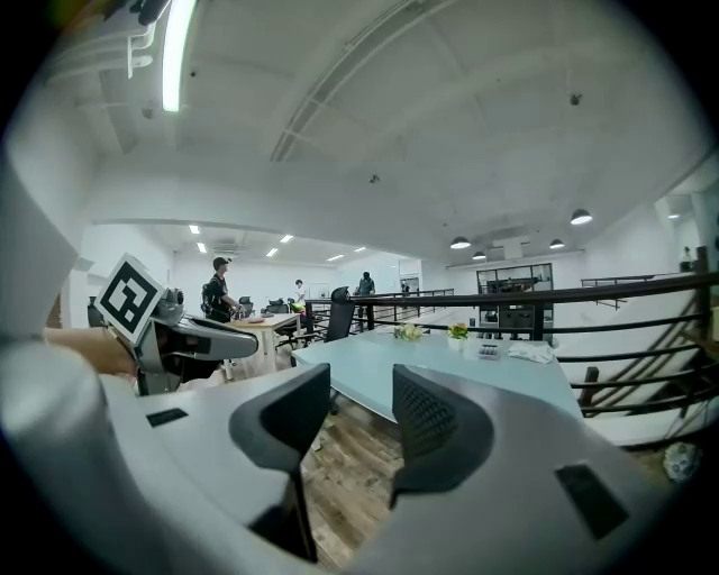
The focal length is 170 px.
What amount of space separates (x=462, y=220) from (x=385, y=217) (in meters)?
2.464

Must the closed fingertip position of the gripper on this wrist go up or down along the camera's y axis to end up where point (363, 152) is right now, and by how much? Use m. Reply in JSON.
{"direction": "up", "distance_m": 2.307}

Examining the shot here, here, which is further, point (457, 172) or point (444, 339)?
point (457, 172)

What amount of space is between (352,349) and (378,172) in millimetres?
3188

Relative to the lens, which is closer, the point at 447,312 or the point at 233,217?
the point at 233,217

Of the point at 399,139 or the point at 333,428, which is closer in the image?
the point at 333,428

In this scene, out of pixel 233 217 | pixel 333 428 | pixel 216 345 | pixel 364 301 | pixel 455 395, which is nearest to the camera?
pixel 455 395

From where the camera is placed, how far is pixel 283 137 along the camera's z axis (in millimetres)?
1880

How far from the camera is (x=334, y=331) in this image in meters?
1.767

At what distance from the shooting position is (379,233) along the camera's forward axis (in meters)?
3.872

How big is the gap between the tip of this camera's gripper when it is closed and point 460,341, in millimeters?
847

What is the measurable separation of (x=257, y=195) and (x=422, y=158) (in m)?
2.919

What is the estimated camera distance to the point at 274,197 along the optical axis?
2.444 m

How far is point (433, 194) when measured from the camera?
3468mm

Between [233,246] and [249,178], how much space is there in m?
3.782

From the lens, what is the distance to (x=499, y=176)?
8.638ft

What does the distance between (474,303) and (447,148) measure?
9.644ft

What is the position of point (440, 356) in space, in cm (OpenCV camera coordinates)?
(38.3, 34.1, 73.2)

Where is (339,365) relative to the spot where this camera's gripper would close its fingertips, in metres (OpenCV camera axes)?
(-0.087, 0.314, 0.623)

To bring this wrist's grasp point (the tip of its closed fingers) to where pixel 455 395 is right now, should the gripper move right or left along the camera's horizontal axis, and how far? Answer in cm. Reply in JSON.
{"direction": "right", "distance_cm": 4.8}

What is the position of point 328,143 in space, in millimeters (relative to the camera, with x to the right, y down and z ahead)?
(-511, -2283, 2248)

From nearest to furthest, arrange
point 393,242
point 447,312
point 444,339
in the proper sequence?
1. point 444,339
2. point 393,242
3. point 447,312

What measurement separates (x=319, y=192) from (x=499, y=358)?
3.347m

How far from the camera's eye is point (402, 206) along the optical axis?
3.715m

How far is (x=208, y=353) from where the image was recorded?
0.140 meters

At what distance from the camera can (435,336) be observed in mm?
1058

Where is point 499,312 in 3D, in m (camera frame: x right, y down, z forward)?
(5.415, 1.084, 5.519)
